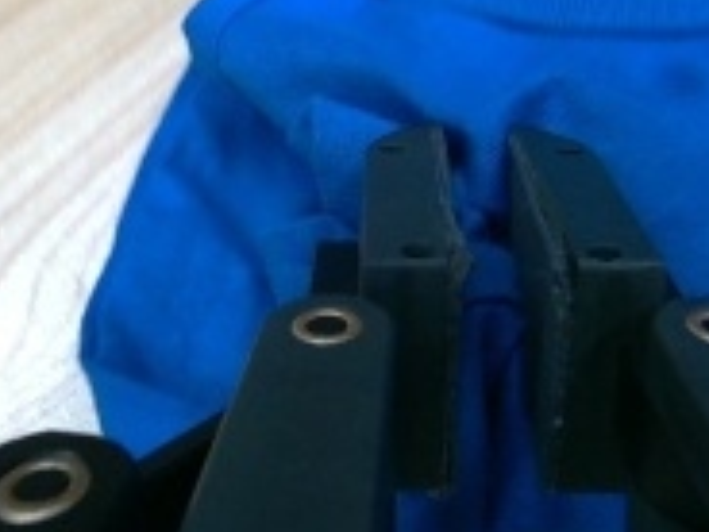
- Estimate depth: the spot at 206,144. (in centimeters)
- It's 13.5 cm away.
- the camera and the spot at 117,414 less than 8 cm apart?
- No
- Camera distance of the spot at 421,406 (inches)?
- Looks like 3.3 in.
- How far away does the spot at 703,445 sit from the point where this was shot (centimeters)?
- Approximately 6.3 cm.
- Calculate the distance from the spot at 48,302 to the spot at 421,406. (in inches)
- It's about 3.3 in.
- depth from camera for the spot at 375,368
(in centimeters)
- It's about 7.0 cm away.
